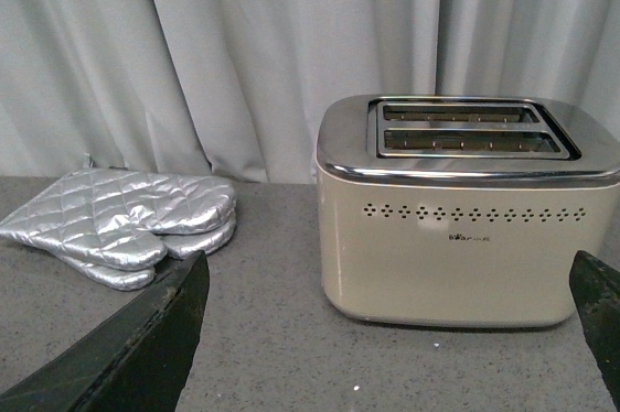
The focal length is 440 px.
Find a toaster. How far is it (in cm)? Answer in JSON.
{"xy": [460, 205], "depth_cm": 33.1}
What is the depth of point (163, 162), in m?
0.63
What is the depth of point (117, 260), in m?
0.45
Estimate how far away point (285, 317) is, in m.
0.43
